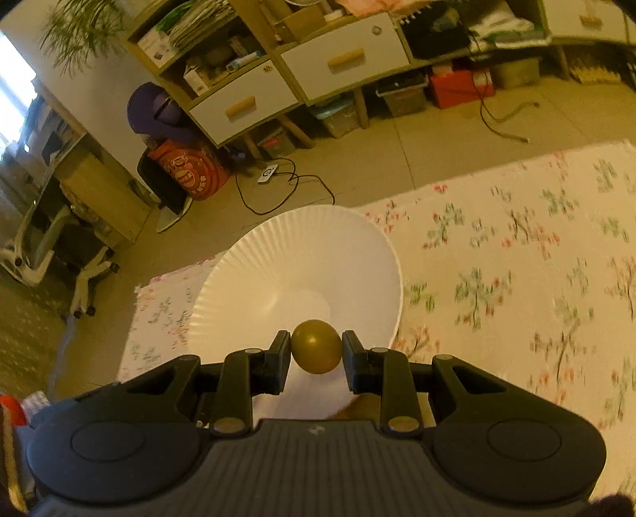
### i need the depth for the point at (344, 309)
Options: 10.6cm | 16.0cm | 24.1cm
24.1cm

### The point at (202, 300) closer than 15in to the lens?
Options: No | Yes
Yes

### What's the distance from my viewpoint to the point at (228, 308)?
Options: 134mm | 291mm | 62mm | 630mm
291mm

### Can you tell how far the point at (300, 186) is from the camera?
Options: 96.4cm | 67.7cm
96.4cm

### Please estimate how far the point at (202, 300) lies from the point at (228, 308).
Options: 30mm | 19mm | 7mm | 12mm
30mm

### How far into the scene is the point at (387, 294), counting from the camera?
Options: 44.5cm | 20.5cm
20.5cm

